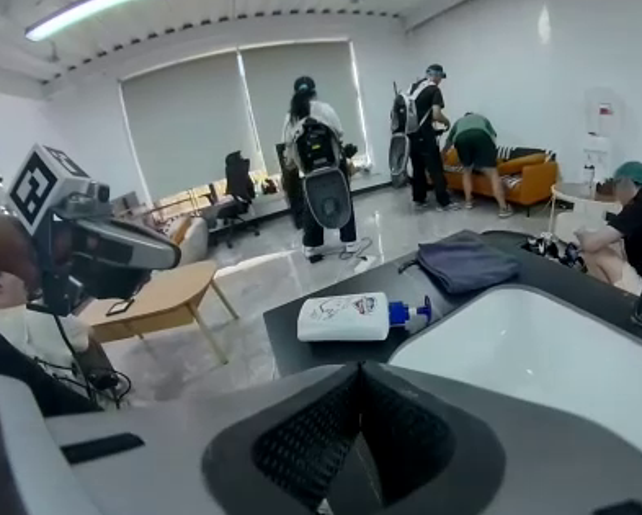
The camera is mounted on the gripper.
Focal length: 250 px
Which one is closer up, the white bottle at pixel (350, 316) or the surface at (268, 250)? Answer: the white bottle at pixel (350, 316)
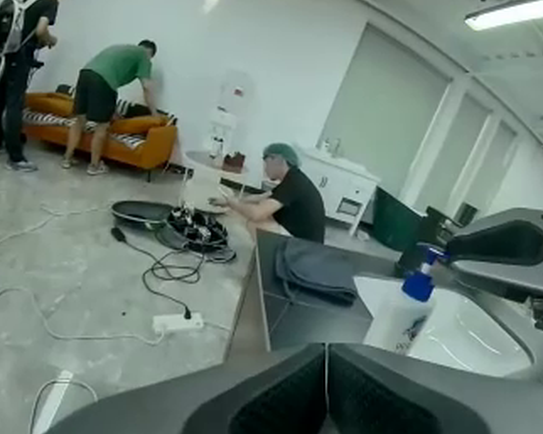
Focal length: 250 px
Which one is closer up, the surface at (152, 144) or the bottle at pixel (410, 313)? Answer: the bottle at pixel (410, 313)
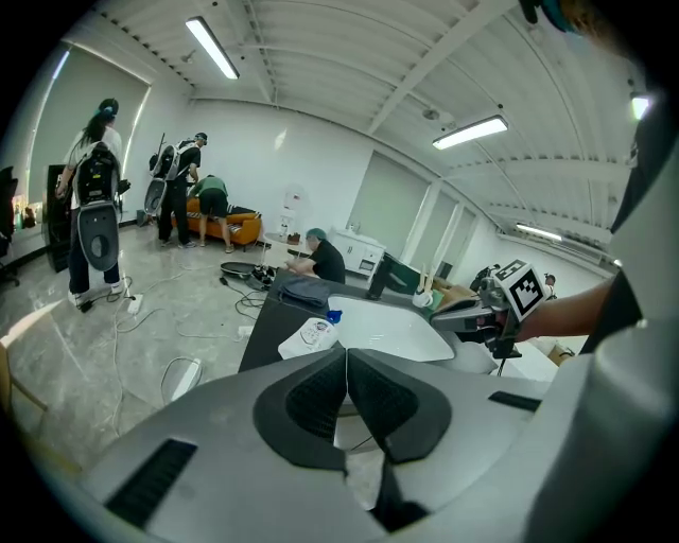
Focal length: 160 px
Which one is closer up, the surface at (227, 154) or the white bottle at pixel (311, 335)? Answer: the white bottle at pixel (311, 335)
